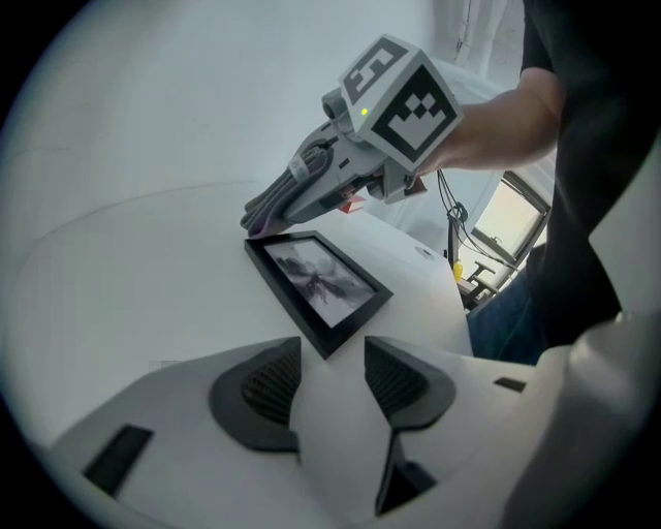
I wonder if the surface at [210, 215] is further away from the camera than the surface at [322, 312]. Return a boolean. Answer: true
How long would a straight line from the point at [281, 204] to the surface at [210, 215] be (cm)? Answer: 15.4
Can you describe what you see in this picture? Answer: A person in a dark top holds a grey gripper device with a patterned marker cube over a white table, its tip at the edge of a black picture frame.
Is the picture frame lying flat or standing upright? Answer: Lying flat, face up
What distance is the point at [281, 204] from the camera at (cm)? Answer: 15.7
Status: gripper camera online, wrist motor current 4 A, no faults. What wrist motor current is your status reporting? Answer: 4 A
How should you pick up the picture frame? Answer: Grip it gently by its black border and avoid pressing on the picture area.
